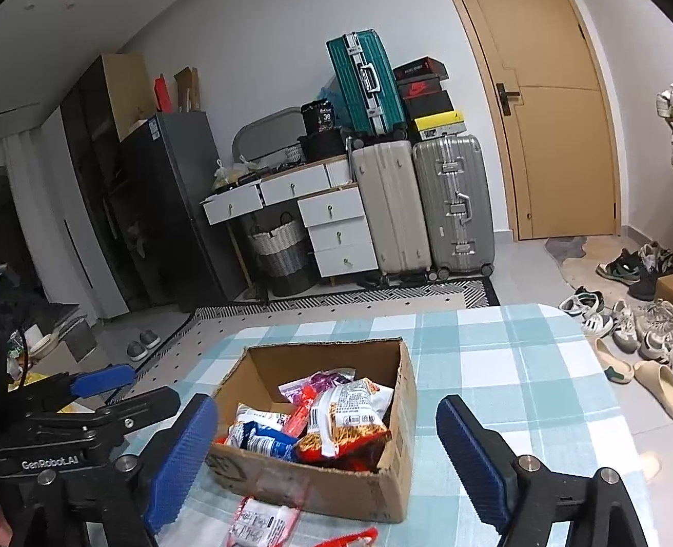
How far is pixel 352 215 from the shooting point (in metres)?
1.79

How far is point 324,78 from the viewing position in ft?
6.14

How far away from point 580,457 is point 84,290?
4.07 metres

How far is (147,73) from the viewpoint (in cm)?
205.5

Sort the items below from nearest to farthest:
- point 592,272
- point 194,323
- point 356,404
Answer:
point 356,404
point 592,272
point 194,323

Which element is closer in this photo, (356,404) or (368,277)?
(356,404)

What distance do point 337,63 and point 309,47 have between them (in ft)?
1.75

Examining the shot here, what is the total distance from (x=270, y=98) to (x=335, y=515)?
2.38m

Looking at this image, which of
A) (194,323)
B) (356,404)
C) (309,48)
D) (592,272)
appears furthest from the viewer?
(194,323)

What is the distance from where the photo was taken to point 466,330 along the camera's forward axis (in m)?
0.49

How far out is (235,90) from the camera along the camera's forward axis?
6.658 ft

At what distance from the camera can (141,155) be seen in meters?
1.91

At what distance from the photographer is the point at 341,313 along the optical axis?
1.80 m

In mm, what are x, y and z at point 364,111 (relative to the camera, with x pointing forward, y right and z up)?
(1575, 156, 902)

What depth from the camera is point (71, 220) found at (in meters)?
2.47

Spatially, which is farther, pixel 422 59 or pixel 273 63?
pixel 273 63

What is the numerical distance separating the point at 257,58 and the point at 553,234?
2488mm

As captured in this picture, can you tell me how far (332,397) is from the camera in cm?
24.4

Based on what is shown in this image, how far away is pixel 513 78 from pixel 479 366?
2.10 metres

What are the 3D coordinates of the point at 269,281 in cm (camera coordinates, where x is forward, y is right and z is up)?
(231.6, -50.0, -5.8)

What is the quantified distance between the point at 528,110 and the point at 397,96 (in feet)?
3.11

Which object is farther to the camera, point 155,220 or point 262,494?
point 155,220

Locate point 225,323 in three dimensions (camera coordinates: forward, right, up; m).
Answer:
(2.142, -0.795, -0.345)
